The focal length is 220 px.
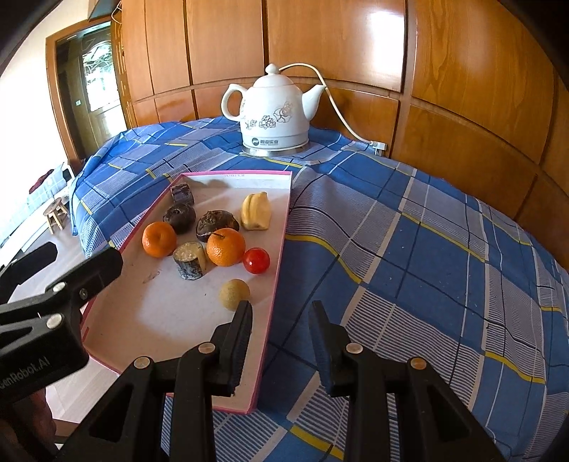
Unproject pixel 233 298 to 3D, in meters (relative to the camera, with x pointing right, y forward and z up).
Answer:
(-0.039, 0.177, -0.042)

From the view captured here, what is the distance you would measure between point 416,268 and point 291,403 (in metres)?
0.20

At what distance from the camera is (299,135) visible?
40.9cm

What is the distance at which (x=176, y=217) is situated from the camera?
252 millimetres

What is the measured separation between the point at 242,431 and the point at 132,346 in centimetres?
12.8

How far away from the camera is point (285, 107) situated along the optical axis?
0.35 meters

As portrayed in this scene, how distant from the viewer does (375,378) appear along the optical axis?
60mm

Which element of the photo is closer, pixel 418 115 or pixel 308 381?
pixel 308 381

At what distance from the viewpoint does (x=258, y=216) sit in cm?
25.2

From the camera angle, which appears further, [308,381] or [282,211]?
[282,211]

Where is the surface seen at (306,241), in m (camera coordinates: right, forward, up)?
(0.028, 0.227, 0.007)

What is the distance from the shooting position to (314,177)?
32.8 centimetres

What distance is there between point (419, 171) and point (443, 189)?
72mm

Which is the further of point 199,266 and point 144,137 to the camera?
point 144,137

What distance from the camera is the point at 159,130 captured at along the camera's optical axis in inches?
26.78

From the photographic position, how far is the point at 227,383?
0.211ft

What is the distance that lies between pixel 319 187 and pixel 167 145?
0.52 m

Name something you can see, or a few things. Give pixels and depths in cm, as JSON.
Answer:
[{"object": "small tomato", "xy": [256, 260], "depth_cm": 20.4}, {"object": "pale round fruit", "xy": [234, 294], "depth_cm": 17.8}]
